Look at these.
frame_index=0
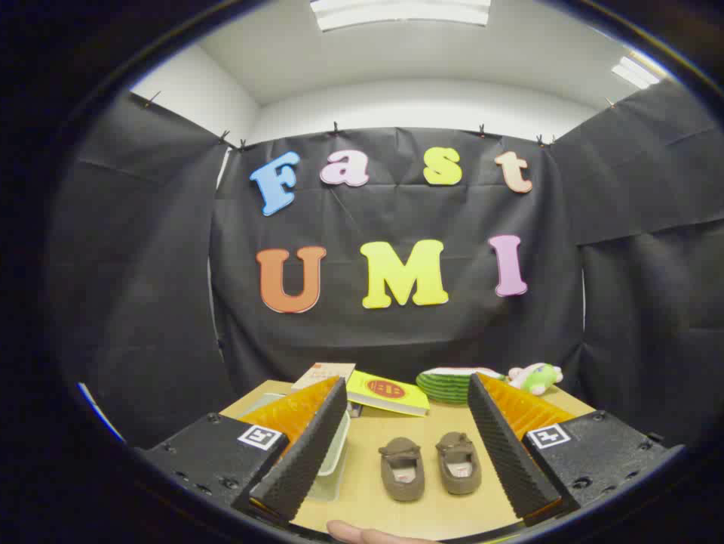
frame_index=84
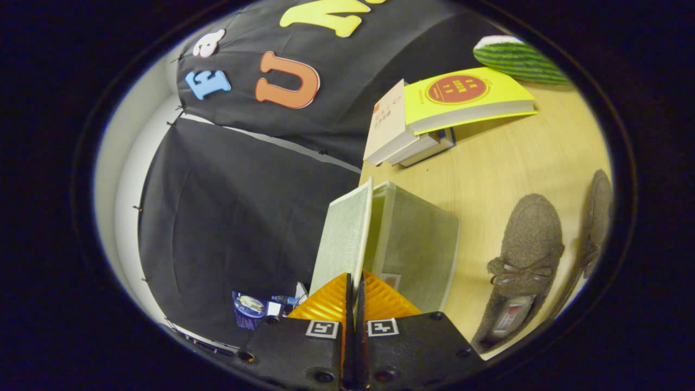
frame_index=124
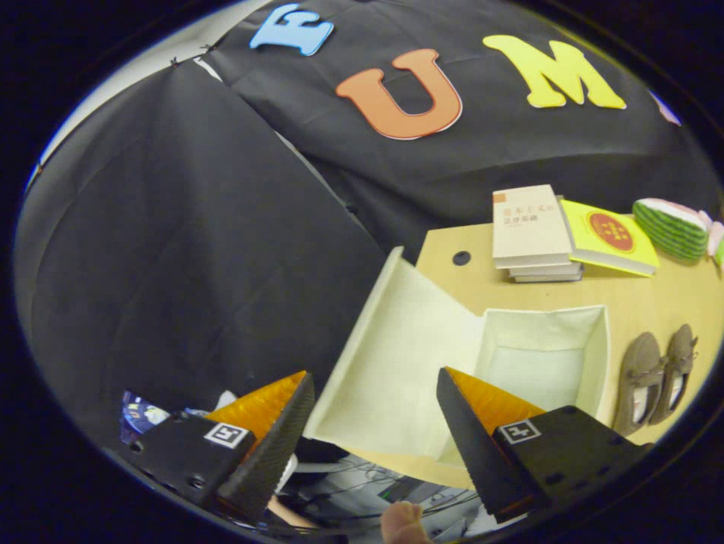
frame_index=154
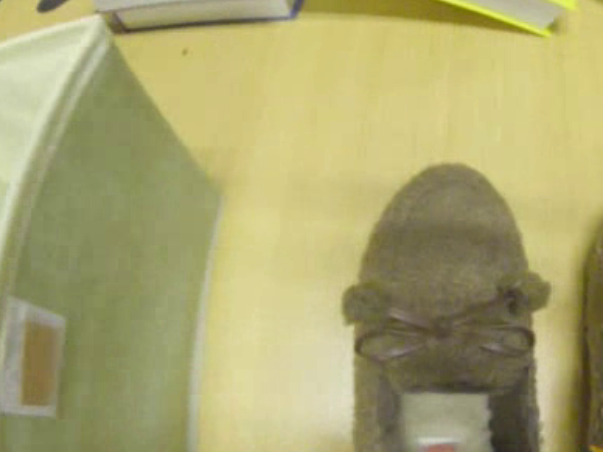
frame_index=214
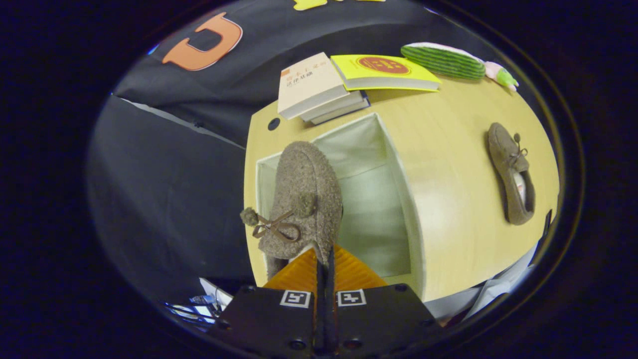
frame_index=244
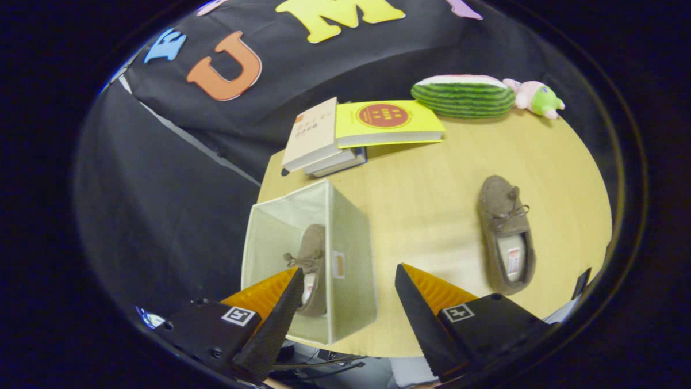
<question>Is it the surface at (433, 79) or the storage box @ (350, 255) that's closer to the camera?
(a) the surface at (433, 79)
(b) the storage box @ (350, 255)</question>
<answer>(b)</answer>
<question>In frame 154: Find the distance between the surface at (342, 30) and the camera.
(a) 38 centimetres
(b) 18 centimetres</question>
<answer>(a)</answer>
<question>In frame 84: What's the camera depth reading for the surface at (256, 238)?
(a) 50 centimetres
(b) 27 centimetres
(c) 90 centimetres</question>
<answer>(c)</answer>
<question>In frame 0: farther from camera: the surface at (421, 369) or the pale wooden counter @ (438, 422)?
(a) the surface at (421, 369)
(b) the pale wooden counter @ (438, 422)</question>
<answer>(a)</answer>
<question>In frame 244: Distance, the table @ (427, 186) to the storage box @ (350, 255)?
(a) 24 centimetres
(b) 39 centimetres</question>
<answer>(a)</answer>
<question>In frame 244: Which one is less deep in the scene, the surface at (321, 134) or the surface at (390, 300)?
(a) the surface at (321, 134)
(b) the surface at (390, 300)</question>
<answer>(b)</answer>
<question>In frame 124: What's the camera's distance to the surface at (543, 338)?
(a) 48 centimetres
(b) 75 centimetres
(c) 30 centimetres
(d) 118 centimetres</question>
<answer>(c)</answer>
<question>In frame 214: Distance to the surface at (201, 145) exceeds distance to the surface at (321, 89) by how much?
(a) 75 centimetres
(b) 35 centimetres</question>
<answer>(b)</answer>
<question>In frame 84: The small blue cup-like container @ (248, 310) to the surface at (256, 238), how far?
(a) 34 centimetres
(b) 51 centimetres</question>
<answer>(b)</answer>
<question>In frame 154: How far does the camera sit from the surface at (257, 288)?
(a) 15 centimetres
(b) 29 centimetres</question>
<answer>(b)</answer>
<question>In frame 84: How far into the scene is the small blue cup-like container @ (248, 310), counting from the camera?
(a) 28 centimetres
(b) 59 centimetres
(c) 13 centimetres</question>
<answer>(b)</answer>
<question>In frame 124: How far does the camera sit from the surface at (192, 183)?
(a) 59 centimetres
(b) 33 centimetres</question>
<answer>(a)</answer>
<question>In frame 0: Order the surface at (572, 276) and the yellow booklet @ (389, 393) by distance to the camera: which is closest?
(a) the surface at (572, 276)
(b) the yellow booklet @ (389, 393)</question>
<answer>(b)</answer>
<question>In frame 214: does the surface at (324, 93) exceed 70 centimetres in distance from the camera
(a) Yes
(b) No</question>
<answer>(b)</answer>
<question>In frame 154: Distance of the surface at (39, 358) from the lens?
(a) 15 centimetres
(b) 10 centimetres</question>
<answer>(a)</answer>
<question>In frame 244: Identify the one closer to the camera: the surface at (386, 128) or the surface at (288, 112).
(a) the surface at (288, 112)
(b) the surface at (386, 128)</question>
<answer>(b)</answer>
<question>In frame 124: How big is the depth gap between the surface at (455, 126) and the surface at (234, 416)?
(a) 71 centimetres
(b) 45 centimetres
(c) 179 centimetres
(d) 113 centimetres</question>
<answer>(b)</answer>
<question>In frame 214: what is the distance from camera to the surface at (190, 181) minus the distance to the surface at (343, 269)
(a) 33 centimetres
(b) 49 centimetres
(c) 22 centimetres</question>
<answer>(b)</answer>
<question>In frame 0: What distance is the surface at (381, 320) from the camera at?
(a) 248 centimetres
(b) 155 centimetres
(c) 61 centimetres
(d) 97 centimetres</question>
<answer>(d)</answer>
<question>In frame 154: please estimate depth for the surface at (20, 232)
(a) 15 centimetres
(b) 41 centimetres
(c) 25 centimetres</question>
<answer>(a)</answer>
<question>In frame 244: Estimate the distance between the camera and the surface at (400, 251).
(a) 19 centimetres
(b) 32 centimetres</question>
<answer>(b)</answer>
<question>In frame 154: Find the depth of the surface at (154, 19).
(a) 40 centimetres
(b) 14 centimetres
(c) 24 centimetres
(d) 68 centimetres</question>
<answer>(a)</answer>
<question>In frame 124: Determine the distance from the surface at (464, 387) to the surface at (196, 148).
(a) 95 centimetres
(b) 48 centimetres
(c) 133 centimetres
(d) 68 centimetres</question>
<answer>(a)</answer>
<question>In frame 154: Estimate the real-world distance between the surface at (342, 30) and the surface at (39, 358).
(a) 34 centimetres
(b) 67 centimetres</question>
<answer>(a)</answer>
